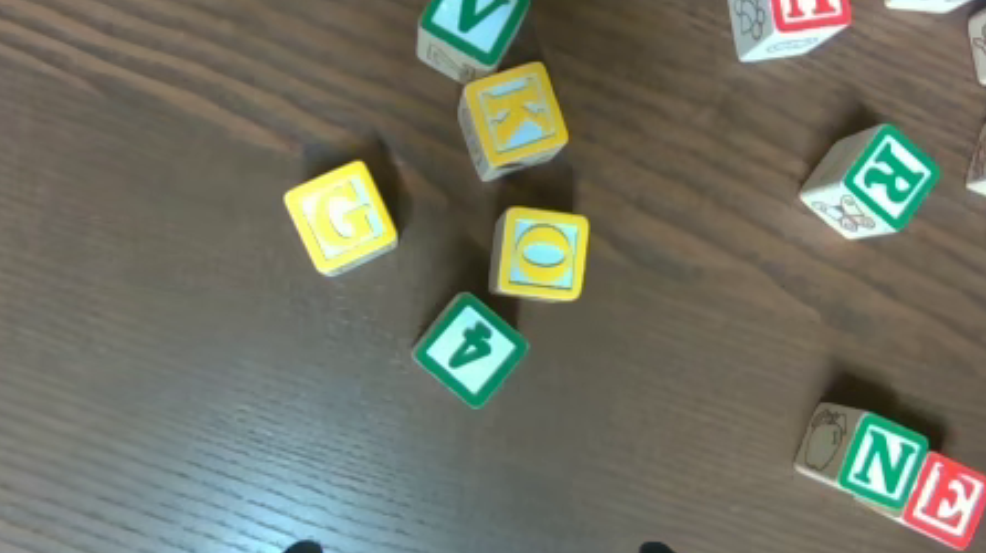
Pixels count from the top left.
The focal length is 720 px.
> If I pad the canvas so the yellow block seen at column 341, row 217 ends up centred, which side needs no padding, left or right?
right
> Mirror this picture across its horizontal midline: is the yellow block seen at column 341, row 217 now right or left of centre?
left
